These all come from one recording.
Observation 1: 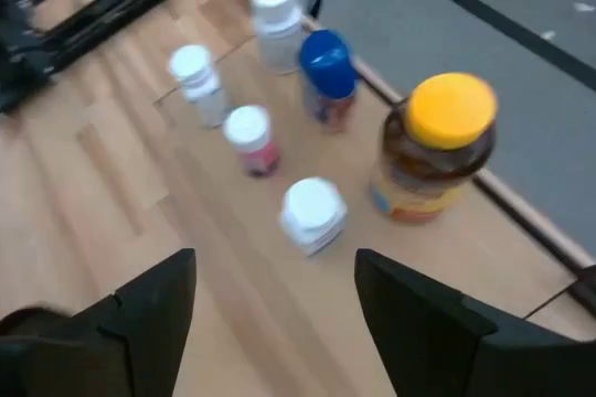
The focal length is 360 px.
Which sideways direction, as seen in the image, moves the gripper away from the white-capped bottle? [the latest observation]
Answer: right
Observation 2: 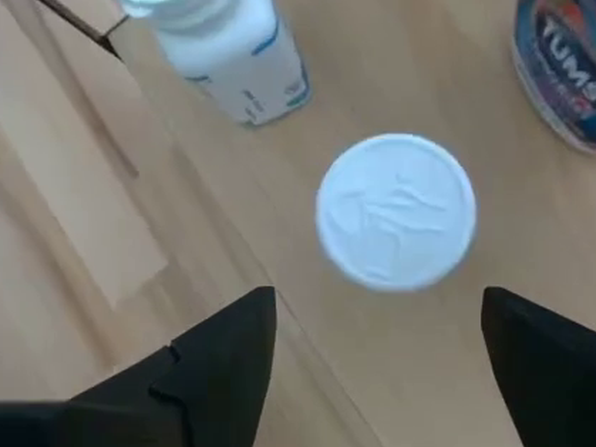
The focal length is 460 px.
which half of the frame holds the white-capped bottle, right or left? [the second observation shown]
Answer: right
